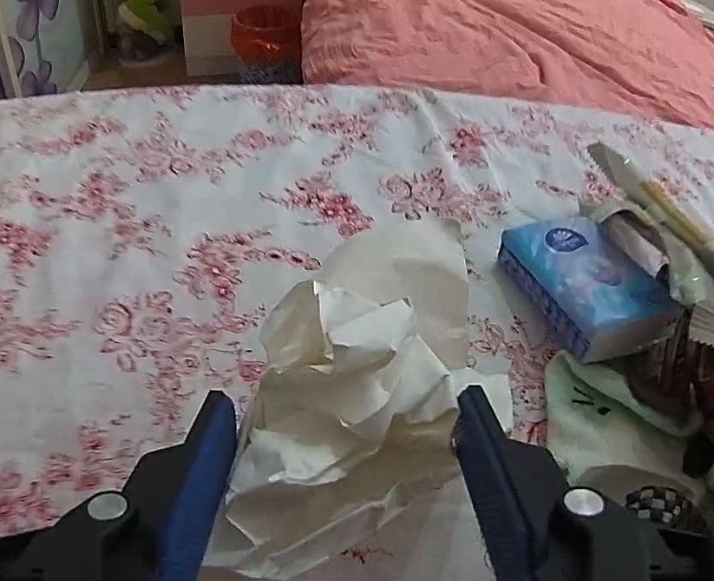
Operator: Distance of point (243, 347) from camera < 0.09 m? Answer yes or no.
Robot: No
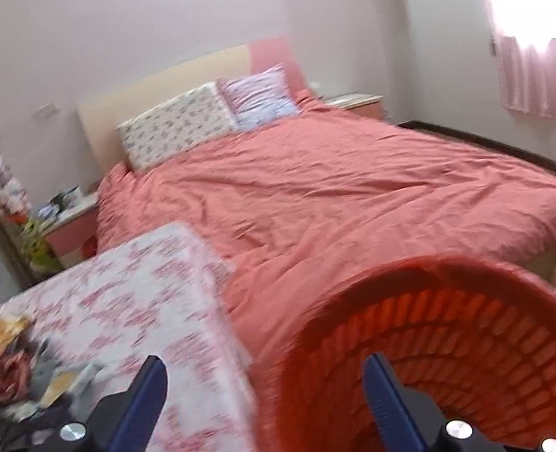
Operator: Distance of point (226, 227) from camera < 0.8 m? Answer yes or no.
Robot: No
